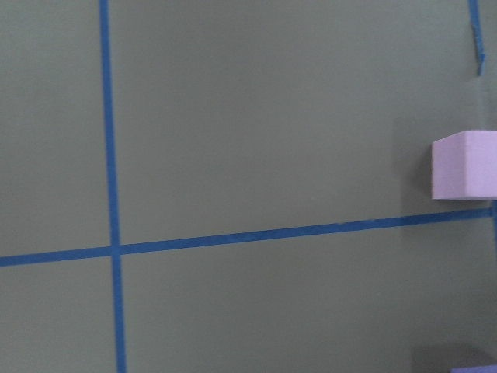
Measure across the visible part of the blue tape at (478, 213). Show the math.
Real span ~ 38.7 cm
Edges: (122, 249), (491, 212)
Apparent span = sqrt((491 - 122)**2 + (249 - 212)**2) = 371 px
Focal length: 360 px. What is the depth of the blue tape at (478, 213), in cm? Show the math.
Depth = focal length * real span / apparent span = 360 * 38.7 / 371 = 37.6 cm
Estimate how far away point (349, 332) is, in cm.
37.1
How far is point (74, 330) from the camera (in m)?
0.37
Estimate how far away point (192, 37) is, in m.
0.39
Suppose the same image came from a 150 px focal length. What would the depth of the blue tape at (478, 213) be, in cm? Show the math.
Depth = focal length * real span / apparent span = 150 * 38.7 / 371 = 15.6 cm
